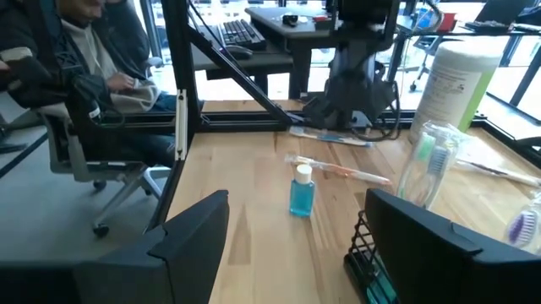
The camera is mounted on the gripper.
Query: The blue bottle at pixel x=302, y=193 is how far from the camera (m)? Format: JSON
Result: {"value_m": 0.411}
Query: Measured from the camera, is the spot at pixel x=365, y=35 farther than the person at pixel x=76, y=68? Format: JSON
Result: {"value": false}
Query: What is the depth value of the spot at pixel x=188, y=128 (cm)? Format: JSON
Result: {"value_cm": 61.8}
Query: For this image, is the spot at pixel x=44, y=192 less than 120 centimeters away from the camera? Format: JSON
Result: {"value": false}
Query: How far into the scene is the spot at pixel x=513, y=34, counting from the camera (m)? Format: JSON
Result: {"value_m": 2.051}
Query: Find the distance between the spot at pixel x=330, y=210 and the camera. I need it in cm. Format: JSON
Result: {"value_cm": 44.8}
